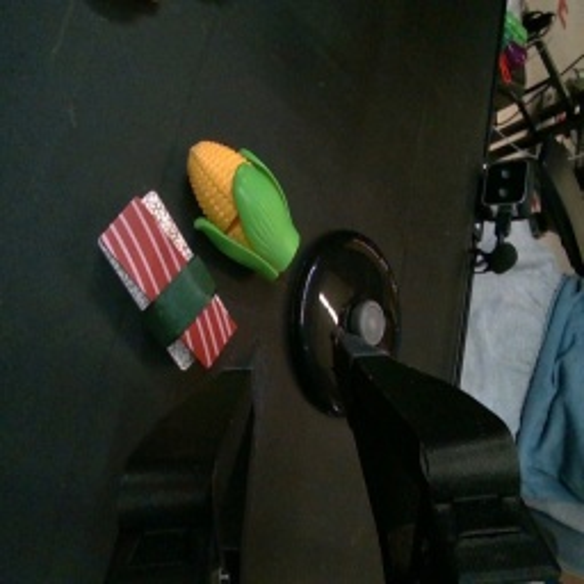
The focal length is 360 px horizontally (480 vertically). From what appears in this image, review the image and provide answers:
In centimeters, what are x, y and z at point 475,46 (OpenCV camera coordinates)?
(20.6, -21.1, 40.0)

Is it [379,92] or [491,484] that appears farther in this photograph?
[379,92]

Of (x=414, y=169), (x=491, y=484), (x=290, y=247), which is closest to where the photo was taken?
(x=491, y=484)

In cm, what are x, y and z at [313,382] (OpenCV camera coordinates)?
(1.5, 4.7, 25.8)

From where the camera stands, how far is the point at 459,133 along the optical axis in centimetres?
37.8

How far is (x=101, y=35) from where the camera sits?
19.5cm

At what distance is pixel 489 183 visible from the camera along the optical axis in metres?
0.406

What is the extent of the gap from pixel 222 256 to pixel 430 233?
213 mm

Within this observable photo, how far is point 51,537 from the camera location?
0.176 m

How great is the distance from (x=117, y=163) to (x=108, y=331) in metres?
0.070

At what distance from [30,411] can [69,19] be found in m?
0.154

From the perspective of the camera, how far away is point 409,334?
32.8 cm

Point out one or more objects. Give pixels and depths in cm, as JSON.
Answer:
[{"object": "corn cob", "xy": [247, 204], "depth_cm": 20.3}, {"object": "salmon sushi", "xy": [165, 281], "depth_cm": 18.0}]

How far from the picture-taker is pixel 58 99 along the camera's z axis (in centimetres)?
18.4

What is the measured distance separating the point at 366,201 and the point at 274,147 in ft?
0.296

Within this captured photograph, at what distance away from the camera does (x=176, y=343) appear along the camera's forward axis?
0.190 m

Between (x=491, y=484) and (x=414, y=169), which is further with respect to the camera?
(x=414, y=169)

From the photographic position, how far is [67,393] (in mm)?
181
